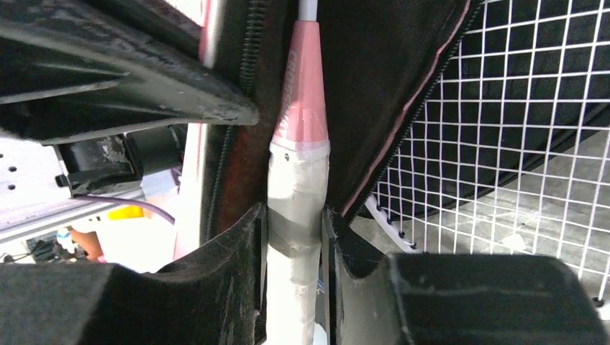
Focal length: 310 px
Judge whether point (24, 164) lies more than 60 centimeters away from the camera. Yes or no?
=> No.
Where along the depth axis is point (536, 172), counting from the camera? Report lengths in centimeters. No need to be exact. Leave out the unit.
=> 14
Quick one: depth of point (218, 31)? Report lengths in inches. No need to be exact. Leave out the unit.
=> 3
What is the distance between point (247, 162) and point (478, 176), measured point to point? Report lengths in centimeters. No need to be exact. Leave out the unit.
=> 11
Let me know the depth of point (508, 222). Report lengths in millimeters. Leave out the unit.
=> 155
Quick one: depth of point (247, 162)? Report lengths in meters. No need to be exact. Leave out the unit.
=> 0.13
